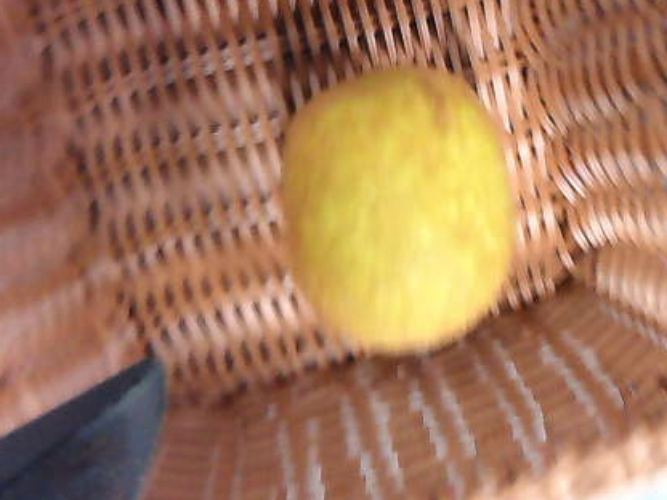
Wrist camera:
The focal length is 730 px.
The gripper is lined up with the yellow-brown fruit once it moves 1.0 cm to the left and 1.1 cm up.
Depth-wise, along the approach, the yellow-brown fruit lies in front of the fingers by 4.9 cm.
